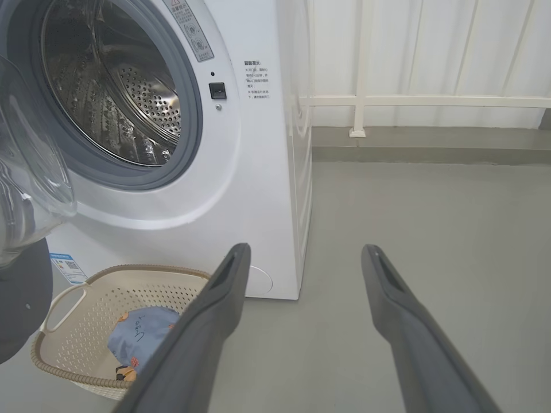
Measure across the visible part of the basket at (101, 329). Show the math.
Physical size ≈ 24.0 cm
Edges: (65, 378), (149, 265)
Apparent size = √((149 − 65)² + (378 − 265)²) = 141 px
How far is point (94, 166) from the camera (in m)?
0.52
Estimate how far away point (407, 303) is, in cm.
8.3
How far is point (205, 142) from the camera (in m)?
0.45
